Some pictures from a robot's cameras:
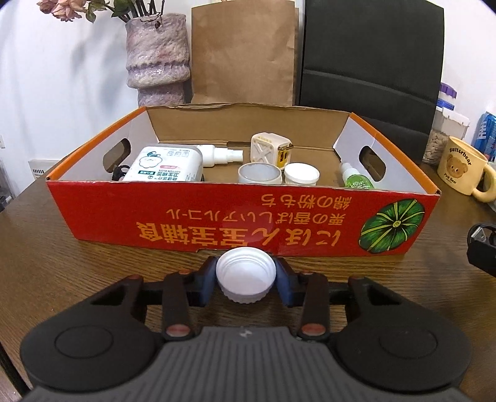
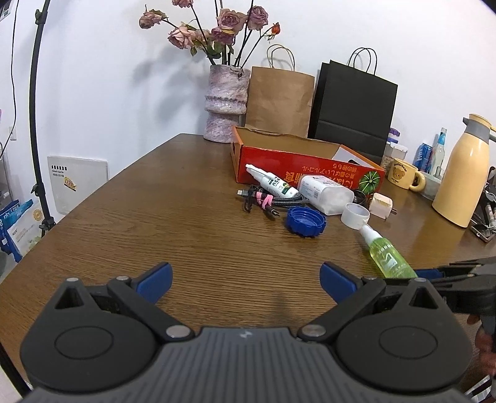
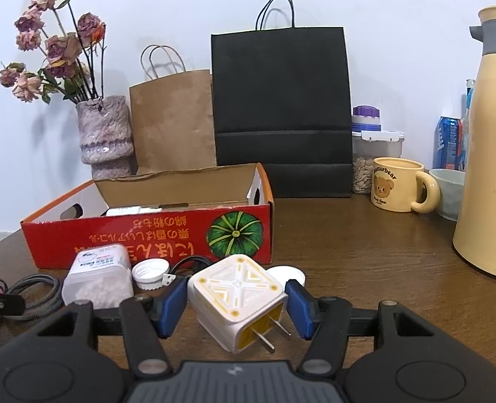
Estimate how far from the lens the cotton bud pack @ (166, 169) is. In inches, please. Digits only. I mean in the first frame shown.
7.1
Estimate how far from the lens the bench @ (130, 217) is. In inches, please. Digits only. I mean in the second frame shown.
10.7
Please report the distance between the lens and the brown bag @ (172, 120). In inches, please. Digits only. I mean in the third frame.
22.2
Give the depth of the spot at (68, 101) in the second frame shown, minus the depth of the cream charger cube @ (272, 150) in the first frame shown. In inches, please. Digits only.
17.8
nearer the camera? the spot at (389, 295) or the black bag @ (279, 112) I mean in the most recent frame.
spot at (389, 295)
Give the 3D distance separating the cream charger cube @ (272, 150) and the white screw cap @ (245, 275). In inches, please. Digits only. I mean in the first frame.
6.8
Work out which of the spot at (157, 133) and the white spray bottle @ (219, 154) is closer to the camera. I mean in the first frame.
white spray bottle @ (219, 154)
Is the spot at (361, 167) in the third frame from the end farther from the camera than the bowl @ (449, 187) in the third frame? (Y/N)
N
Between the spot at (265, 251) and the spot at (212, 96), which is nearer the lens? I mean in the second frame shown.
spot at (265, 251)
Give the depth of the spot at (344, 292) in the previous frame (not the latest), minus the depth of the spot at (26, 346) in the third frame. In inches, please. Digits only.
2.3
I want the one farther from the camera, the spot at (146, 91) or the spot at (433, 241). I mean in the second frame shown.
spot at (146, 91)
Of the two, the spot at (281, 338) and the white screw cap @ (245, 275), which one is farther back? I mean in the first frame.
white screw cap @ (245, 275)
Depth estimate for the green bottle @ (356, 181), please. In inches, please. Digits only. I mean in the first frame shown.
8.8
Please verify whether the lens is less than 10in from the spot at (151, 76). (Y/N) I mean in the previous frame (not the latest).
N
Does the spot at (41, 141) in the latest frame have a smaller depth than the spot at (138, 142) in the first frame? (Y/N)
N
